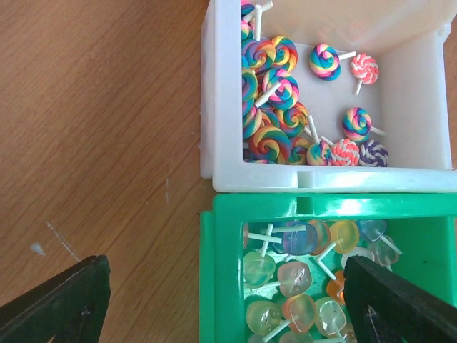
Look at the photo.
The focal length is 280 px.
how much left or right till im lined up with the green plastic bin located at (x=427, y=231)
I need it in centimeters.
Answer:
About 13.3 cm right.
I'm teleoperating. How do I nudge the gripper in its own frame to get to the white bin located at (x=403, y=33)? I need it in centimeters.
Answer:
Shift 12.1 cm right, 7.8 cm up and 14.2 cm forward.
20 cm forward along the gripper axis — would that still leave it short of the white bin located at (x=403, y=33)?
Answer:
No
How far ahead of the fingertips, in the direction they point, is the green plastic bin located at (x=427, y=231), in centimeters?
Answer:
7.9 cm or so.
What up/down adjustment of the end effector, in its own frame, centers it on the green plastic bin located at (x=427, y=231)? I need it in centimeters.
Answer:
Move 4.1 cm down.
